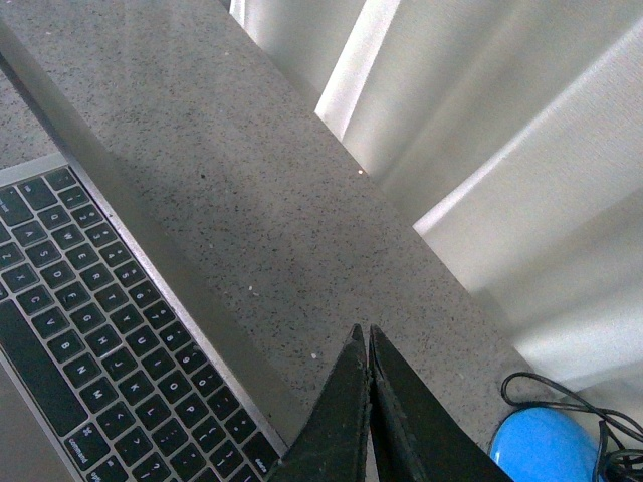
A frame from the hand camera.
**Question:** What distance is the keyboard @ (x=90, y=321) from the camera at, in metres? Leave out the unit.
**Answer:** 0.258

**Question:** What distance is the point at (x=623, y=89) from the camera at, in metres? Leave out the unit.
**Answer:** 0.231

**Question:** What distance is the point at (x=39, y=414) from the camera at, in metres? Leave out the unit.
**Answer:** 0.227

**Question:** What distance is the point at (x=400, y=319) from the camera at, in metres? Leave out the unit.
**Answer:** 0.356

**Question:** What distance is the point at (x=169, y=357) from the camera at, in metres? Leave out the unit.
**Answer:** 0.264

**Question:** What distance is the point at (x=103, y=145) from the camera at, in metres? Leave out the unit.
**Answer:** 0.335

